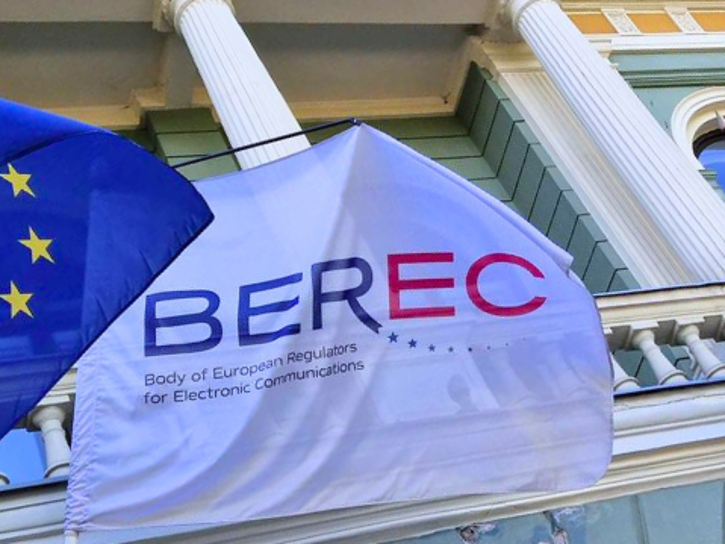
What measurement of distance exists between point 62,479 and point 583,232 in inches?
187

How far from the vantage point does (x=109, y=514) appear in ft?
18.2

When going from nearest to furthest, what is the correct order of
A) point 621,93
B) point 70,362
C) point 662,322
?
point 70,362 → point 662,322 → point 621,93

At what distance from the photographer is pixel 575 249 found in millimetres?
10415

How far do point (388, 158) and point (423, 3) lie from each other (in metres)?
5.06

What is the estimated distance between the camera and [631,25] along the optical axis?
1214 centimetres

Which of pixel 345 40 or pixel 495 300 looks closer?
pixel 495 300

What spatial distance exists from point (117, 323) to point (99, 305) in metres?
0.41

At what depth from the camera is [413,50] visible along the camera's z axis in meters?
11.5

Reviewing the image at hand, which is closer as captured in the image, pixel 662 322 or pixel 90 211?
pixel 90 211

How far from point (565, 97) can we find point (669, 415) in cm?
413

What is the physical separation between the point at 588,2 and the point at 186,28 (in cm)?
325

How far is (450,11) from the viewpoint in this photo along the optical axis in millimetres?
11218

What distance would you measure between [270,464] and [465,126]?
6.39 meters

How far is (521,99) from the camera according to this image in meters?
11.2

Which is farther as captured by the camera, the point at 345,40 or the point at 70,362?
the point at 345,40

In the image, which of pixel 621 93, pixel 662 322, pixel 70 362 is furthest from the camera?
pixel 621 93

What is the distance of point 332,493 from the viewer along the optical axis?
569 centimetres

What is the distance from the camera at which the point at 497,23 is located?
1137 cm

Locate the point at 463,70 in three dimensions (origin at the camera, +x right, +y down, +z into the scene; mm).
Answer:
(652, -1292, 11662)

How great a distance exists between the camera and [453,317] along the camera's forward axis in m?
5.98

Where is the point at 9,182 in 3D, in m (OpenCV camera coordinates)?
(-1.06, -0.27, 5.63)

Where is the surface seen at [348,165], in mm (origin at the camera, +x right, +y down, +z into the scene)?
(-44, -357, 6157)
